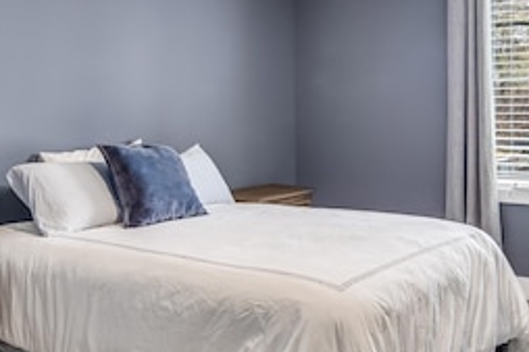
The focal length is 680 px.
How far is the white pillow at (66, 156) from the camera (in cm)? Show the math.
Endpoints: (37, 155), (102, 155)
Physical size ≈ 33.6 cm
Size in the image = 102 - 37 = 65 px
Distance = focal length * physical size / size in the image = 680 * 33.6 / 65 = 351.5 cm
